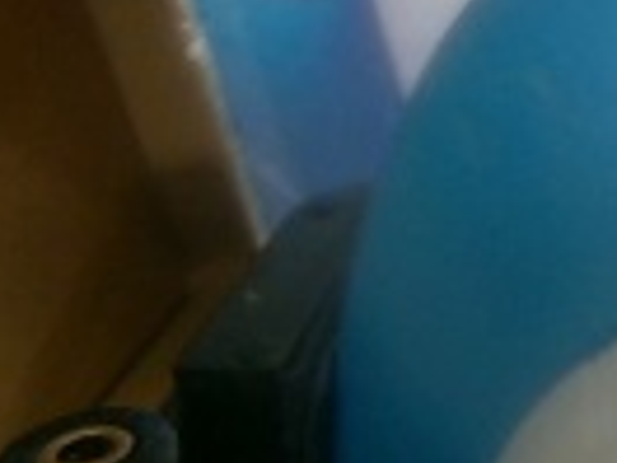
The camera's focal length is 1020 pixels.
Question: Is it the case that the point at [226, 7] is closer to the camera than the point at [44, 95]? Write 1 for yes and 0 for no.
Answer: 1

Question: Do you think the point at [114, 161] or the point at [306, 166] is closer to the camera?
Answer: Pretty sure it's the point at [306, 166].

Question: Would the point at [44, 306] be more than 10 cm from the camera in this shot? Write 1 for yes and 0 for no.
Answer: 1

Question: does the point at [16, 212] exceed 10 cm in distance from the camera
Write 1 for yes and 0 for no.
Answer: 1

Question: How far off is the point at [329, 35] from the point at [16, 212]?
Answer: About 9.7 cm, straight-line.

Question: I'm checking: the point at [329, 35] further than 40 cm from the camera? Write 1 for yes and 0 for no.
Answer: 0

